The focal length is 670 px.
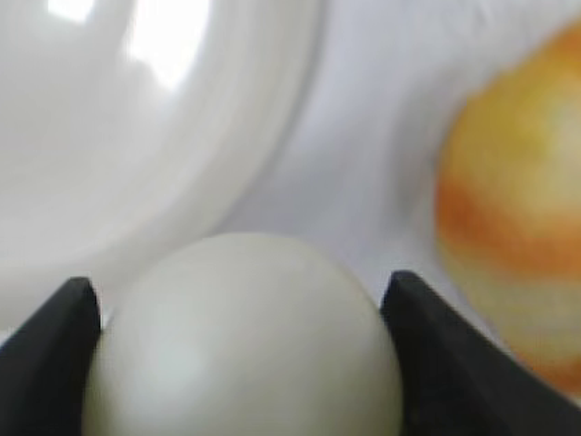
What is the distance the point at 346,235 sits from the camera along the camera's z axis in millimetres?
213

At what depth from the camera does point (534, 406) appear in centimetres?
8.2

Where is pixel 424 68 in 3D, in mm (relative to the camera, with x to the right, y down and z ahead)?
(39, -44, 197)

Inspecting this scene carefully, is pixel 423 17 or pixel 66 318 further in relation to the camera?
pixel 423 17

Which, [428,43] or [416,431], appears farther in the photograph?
[428,43]

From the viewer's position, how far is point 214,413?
0.295 feet

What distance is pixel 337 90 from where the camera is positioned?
20.0 cm

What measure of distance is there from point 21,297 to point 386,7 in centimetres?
14.9

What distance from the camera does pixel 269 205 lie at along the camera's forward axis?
0.21m

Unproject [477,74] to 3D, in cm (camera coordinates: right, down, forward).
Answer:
(5.3, -4.1, 19.7)

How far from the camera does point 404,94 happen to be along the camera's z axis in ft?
0.66

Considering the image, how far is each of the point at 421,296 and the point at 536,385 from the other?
0.03 m

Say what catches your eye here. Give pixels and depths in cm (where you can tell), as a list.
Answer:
- plate (14,92)
- egg (244,388): 9.1 cm

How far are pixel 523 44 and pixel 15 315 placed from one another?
181mm

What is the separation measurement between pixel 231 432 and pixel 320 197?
12.6 cm

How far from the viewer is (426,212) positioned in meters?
0.21

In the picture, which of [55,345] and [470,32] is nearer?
[55,345]

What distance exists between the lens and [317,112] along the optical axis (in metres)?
0.20
